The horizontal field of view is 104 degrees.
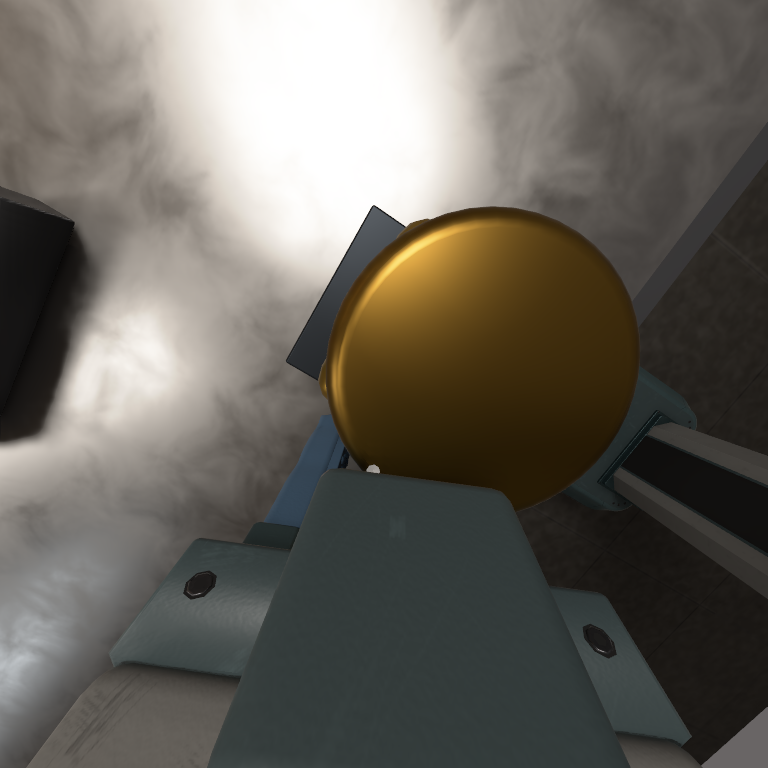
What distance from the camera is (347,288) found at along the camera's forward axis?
20.1 cm

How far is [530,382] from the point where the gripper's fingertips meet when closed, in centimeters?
11.9

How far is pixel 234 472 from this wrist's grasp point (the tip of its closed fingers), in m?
0.199

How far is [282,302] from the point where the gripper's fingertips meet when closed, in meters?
0.146

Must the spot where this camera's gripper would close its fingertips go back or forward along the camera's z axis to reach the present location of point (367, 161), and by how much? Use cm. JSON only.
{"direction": "forward", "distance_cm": 6.1}

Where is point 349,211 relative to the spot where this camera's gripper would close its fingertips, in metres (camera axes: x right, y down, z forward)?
(-0.035, -0.148, 0.068)

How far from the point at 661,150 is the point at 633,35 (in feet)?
0.266

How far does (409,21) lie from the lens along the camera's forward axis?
0.694 ft

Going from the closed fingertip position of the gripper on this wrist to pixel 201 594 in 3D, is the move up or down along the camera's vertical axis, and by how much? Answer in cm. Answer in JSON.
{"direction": "down", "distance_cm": 2.3}

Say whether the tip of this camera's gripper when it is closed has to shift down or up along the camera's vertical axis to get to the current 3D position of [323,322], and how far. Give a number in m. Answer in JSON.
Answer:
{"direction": "up", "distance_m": 0.054}

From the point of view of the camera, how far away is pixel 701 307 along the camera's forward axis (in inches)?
43.90

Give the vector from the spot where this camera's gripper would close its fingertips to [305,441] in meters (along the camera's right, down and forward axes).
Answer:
(-0.080, 0.041, 0.108)

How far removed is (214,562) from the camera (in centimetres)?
5.4

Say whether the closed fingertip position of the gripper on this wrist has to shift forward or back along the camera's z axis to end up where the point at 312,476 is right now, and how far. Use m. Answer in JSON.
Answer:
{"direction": "back", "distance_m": 0.076}

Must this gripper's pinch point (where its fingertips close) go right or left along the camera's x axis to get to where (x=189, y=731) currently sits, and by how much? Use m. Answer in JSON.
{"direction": "left", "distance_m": 0.030}

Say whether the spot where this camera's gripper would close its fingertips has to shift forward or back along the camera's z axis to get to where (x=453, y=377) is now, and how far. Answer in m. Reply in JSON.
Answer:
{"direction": "back", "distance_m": 0.118}

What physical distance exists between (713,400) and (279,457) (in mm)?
1686

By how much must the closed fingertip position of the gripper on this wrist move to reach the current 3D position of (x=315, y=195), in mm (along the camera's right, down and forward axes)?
(-61, -159, 65)

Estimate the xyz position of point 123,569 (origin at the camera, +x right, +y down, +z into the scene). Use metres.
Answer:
(-0.260, 0.185, 0.299)

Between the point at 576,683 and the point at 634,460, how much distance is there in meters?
1.165
